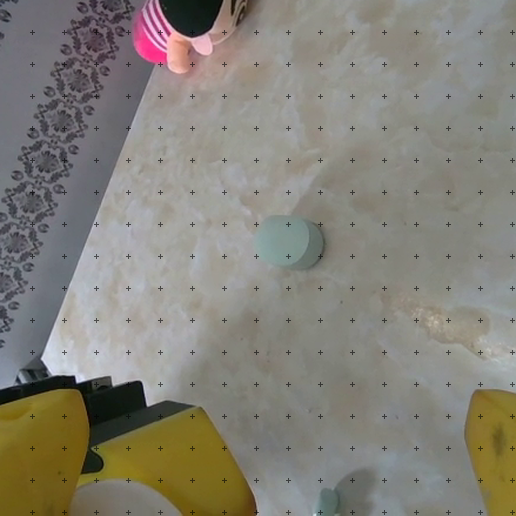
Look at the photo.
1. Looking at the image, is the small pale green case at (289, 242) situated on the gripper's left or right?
Confirmed: right.
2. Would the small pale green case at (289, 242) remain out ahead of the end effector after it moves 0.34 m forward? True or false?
False.
